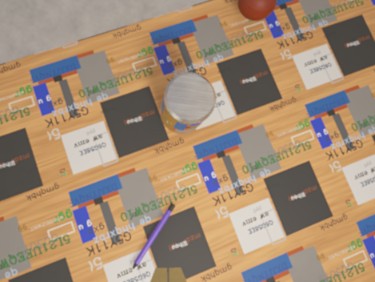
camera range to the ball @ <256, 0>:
20.4in.
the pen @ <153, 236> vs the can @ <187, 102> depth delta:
2.8in.
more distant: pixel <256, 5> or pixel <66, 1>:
Pixel <66, 1>.
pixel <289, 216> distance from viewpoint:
21.4in.
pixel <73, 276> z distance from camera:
19.1in.
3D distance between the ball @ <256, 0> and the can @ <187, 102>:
9.2in.
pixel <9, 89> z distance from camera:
19.8in.
